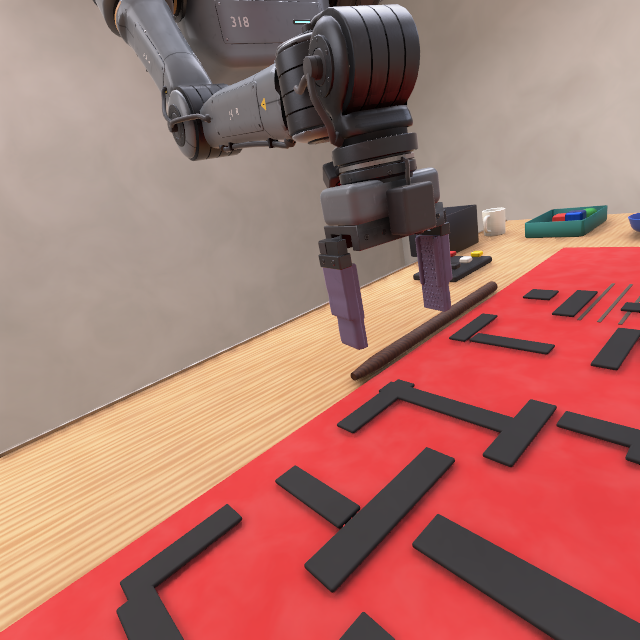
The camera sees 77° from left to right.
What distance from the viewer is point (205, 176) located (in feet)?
8.468

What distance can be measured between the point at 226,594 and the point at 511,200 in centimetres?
340.1

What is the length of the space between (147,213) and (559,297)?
7.432ft

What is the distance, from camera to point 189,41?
73.6 centimetres

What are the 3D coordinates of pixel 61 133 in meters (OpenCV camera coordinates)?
(-1.327, -0.957, 2.049)

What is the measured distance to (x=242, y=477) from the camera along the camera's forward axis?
45.5cm

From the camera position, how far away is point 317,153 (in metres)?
3.164

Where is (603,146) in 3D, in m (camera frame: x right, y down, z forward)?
(1.833, -1.122, 2.582)

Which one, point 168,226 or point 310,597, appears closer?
point 310,597

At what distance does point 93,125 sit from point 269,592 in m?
2.504

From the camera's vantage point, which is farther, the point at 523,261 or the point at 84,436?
the point at 523,261

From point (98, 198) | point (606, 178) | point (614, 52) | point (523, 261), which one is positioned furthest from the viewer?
point (606, 178)

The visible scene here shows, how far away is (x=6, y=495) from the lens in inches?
20.56

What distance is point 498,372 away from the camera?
1.837 ft

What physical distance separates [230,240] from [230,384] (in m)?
2.202

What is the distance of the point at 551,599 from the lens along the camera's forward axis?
0.879 ft

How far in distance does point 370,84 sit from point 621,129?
3046 millimetres

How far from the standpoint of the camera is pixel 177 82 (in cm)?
57.6

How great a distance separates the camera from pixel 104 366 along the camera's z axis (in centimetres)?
232.0

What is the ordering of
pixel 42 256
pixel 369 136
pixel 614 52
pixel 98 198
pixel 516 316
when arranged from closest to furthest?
pixel 369 136 < pixel 516 316 < pixel 42 256 < pixel 98 198 < pixel 614 52

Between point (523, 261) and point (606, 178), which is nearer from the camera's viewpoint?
point (523, 261)

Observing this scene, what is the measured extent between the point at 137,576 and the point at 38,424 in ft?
7.434

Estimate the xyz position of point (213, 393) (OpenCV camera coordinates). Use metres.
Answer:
(-0.183, 0.126, 0.685)
